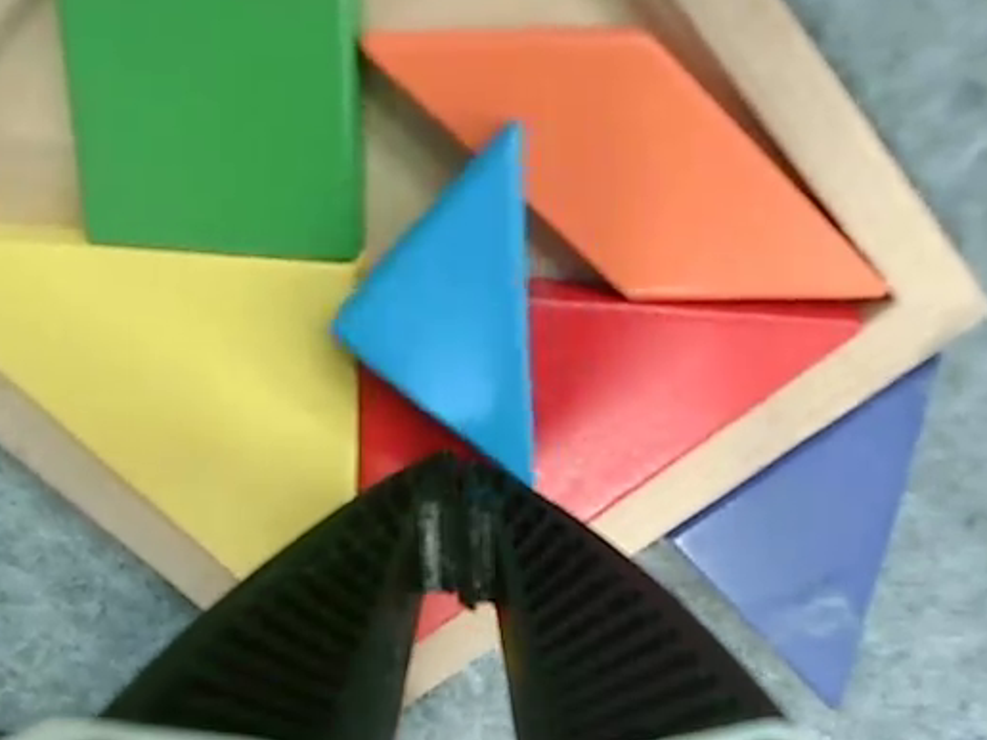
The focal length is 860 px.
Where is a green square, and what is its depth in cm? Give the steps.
Location: (209, 100)
Edges: (69, 102), (359, 112)
Apparent span = sqrt((359 - 69)**2 + (112 - 102)**2) = 290 px
Real span ~ 3.5 cm
Distance = focal length * real span / apparent span = 860 * 3.5 / 290 = 10.4 cm
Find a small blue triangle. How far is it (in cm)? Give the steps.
Location: (448, 310)
Edges: (338, 309), (526, 304)
Apparent span = sqrt((526 - 338)**2 + (309 - 304)**2) = 188 px
Real span ~ 2.4 cm
Distance = focal length * real span / apparent span = 860 * 2.4 / 188 = 11.0 cm
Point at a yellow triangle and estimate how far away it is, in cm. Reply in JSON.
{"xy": [171, 377], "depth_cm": 12.0}
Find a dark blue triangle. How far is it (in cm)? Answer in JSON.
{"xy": [821, 530], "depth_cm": 13.0}
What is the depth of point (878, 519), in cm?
12.9
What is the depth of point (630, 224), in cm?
11.1
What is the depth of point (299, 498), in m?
0.128
